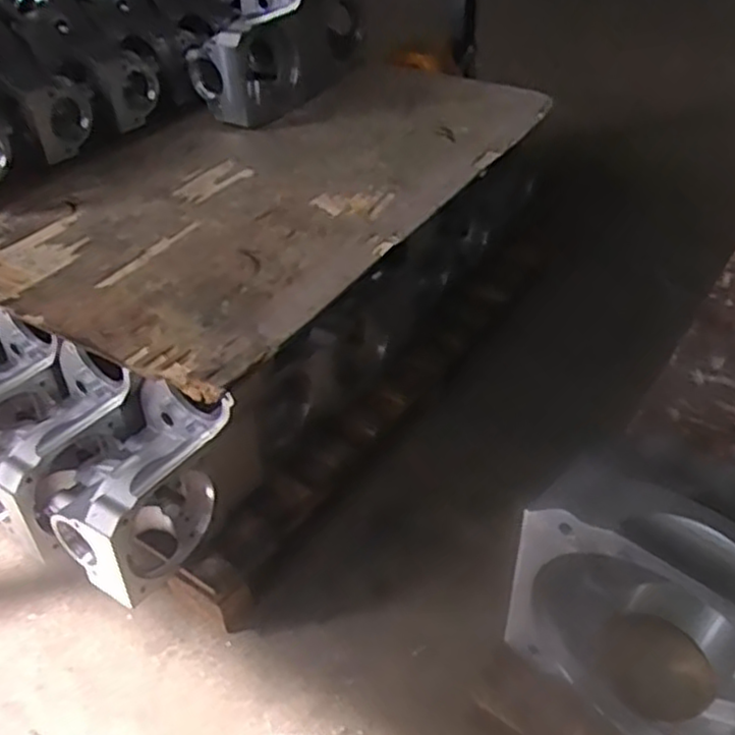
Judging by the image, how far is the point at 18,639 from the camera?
1115 millimetres

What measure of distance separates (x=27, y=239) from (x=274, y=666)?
0.742 m

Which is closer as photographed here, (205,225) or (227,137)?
(205,225)

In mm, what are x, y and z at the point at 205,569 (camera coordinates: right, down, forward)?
(-239, 298, 1090)

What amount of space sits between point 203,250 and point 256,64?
1.797 feet

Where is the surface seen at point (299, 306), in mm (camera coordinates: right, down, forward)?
(-87, -78, 951)

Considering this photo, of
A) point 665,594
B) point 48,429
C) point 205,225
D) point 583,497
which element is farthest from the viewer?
point 205,225

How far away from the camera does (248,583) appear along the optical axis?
113.3cm

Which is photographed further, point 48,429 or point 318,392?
point 318,392

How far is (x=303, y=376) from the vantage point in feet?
3.970

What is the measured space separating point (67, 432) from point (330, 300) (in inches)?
16.43

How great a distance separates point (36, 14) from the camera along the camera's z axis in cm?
134.7

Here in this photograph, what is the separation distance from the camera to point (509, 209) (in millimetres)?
1776

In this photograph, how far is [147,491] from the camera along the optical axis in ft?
3.123

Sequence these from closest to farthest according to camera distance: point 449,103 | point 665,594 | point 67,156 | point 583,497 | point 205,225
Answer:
point 583,497 → point 665,594 → point 205,225 → point 67,156 → point 449,103

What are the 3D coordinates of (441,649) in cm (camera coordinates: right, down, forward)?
(10.8, 41.5, 108.6)

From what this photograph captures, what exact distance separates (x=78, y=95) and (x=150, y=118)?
148 millimetres

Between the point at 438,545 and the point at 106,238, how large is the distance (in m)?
0.728

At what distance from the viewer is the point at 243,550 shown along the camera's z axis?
114.4cm

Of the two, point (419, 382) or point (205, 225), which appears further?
point (419, 382)

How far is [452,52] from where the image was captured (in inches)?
76.95

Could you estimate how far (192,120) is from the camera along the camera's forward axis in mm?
1465

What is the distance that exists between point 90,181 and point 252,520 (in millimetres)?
638
